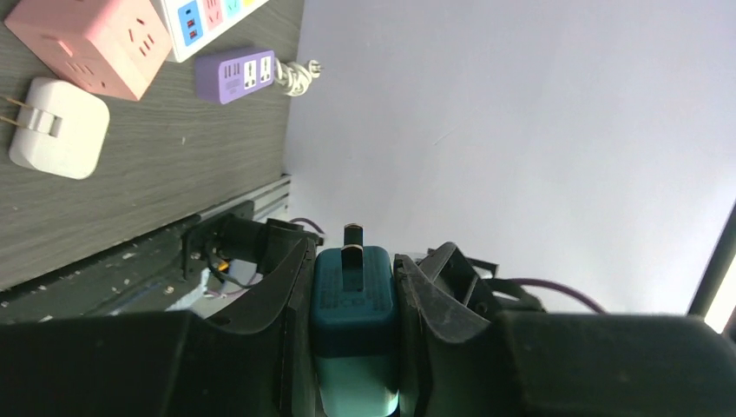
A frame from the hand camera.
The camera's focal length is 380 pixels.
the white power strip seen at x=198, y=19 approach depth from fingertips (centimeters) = 29.4
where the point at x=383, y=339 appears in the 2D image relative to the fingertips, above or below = below
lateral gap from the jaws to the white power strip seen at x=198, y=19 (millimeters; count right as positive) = -162
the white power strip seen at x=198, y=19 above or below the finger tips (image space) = above
